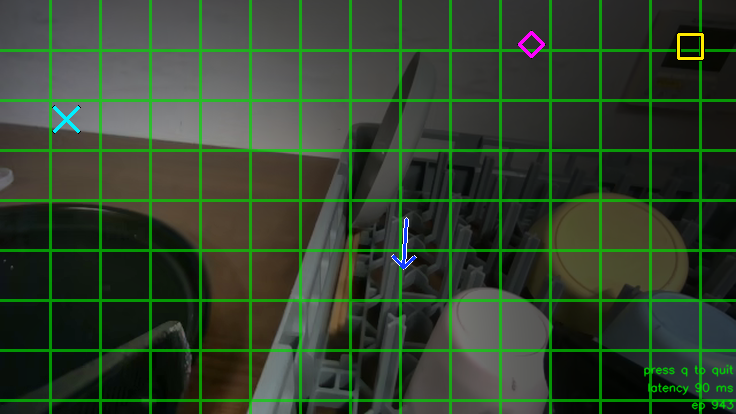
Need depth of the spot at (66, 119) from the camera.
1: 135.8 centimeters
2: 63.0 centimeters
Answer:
2
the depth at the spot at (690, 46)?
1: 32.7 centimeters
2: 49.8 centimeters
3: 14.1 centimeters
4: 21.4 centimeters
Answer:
2
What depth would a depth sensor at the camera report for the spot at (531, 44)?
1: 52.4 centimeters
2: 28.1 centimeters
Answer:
1
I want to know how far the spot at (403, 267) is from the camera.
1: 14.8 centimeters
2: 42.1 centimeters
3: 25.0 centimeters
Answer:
3
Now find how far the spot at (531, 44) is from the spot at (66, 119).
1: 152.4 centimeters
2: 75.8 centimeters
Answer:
2
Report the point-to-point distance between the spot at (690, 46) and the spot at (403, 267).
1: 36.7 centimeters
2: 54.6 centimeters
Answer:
2
